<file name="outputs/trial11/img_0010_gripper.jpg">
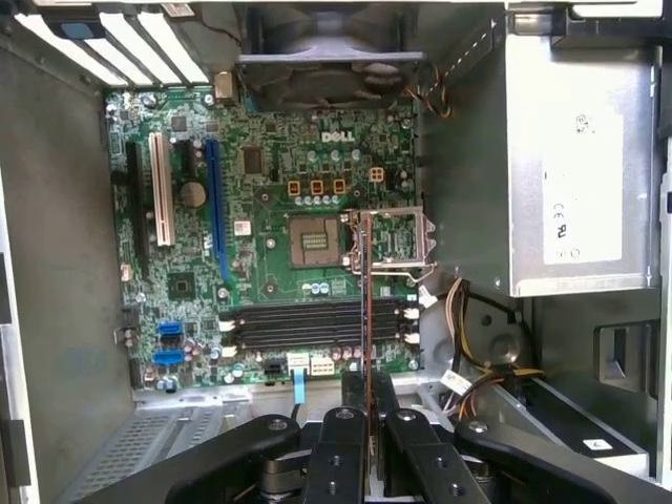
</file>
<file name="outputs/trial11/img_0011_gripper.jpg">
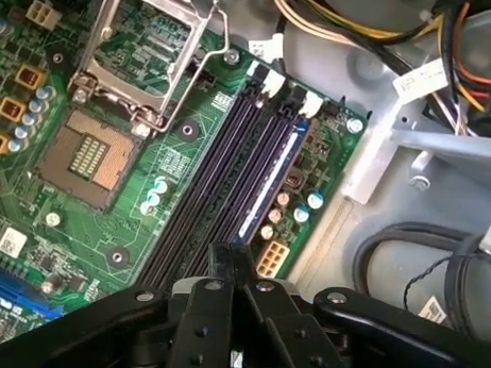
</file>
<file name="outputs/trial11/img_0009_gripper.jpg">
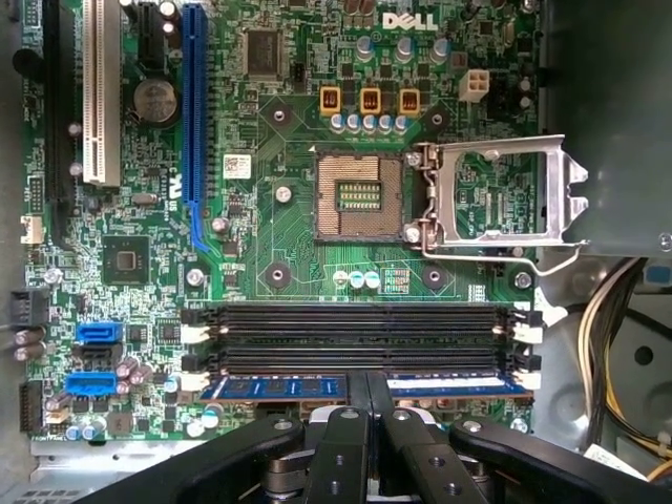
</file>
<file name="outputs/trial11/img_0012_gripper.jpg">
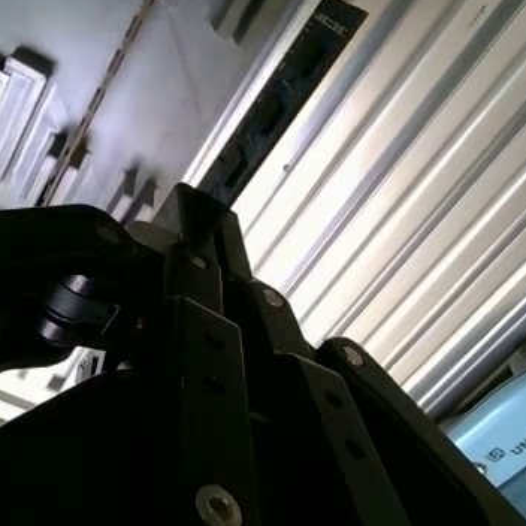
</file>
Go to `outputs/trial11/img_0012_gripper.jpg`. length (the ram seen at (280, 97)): 55 millimetres
